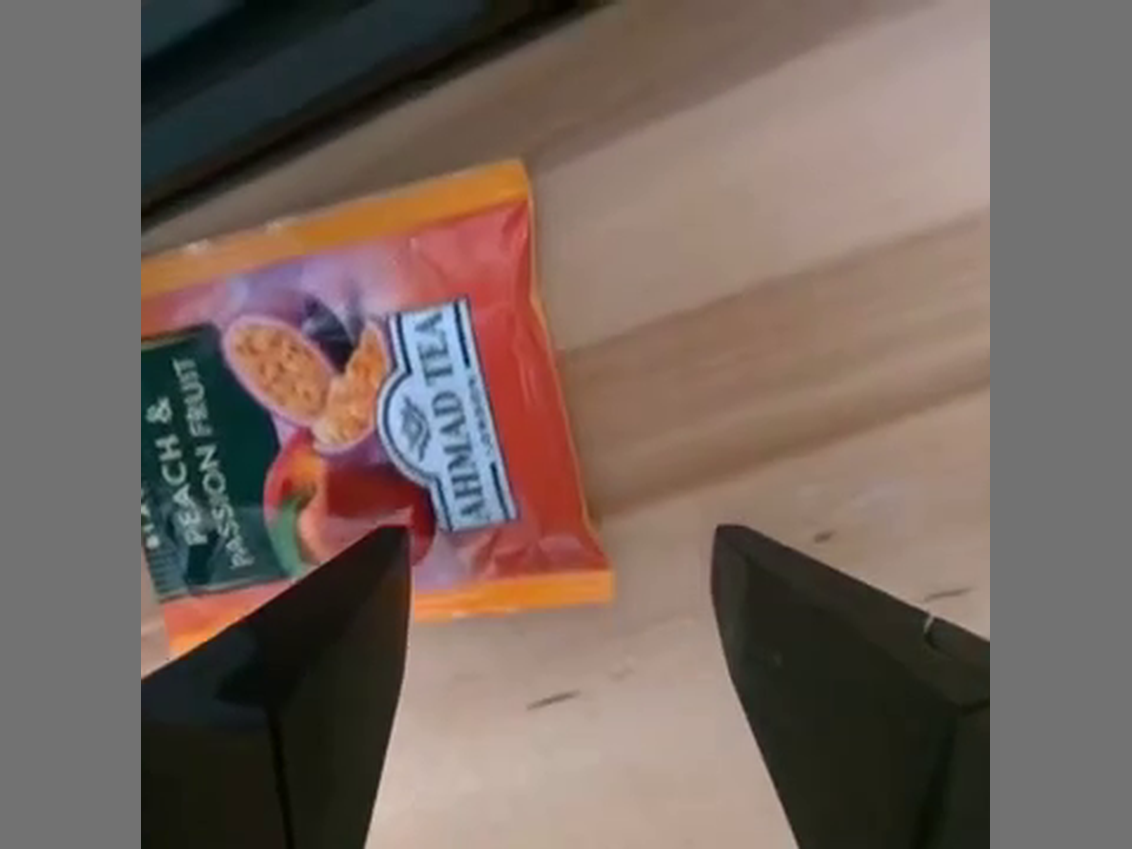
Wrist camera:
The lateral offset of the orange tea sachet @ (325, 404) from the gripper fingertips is 3.6 cm left.
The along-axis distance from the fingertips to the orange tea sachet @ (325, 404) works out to 1.4 cm.
